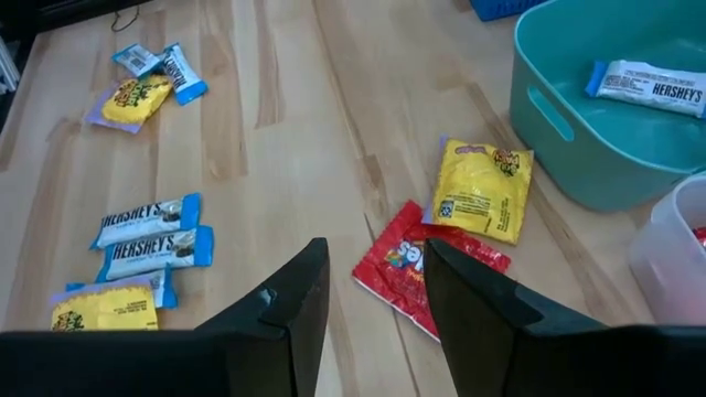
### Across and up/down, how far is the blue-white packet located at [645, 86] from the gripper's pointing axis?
Right 21.6 cm / up 3.9 cm.

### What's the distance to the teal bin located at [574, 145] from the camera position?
21.4 cm.

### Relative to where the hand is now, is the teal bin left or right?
Right.

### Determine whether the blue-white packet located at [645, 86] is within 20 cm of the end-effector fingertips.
No.

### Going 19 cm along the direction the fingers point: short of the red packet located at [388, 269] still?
No.

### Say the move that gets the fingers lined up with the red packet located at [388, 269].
Right 1.6 cm / down 8.0 cm.

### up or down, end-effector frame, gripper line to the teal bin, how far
Up 1.0 cm.

